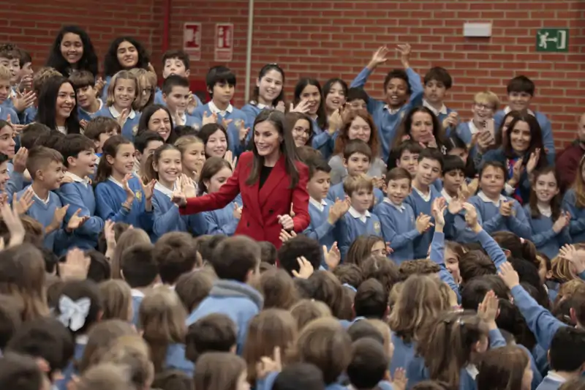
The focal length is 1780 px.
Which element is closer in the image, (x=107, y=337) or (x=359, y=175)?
(x=107, y=337)

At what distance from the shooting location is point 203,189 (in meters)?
12.3

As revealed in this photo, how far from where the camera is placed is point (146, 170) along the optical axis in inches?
476

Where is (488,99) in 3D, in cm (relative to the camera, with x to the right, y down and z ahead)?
(183, -90, 1667)

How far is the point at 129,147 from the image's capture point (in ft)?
37.9

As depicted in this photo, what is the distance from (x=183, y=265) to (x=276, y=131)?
8.45ft

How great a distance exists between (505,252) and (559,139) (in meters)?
5.97

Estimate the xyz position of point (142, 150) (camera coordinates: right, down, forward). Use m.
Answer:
(-1.05, -0.31, 12.52)

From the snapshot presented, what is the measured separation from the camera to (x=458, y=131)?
652 inches

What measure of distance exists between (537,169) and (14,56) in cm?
450

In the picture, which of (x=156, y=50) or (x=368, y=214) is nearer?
(x=368, y=214)

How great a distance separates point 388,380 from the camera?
22.1 ft

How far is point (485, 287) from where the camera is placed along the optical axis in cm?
854

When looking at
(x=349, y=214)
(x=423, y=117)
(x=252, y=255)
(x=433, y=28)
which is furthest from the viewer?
(x=433, y=28)

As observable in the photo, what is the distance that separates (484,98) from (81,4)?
475 cm

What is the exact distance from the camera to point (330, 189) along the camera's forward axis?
13.6 metres

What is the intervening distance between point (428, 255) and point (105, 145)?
246 centimetres

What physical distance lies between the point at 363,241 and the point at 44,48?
8.40 metres

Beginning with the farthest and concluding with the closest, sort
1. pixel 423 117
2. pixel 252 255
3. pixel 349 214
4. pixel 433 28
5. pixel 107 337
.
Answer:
pixel 433 28
pixel 423 117
pixel 349 214
pixel 252 255
pixel 107 337

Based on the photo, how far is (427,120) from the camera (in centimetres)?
1523

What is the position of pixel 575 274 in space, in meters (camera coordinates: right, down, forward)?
(1.77, 0.50, 11.13)

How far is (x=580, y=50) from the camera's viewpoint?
17243 mm

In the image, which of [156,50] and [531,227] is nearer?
[531,227]
